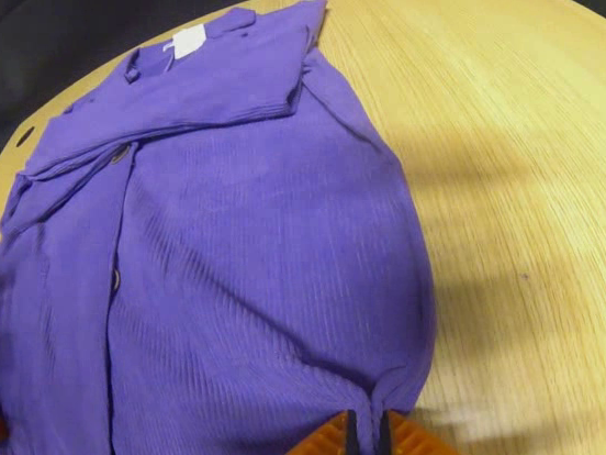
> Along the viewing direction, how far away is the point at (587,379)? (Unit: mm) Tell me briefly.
Around 104 millimetres.
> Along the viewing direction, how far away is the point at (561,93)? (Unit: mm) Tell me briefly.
Around 195 millimetres.
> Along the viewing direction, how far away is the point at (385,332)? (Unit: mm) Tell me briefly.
Around 141 millimetres.
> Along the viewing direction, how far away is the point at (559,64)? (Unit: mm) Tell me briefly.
Around 215 millimetres.
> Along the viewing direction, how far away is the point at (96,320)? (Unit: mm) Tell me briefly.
Around 188 millimetres.
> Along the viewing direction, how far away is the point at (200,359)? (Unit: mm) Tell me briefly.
Around 155 millimetres.
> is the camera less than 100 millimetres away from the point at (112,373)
no
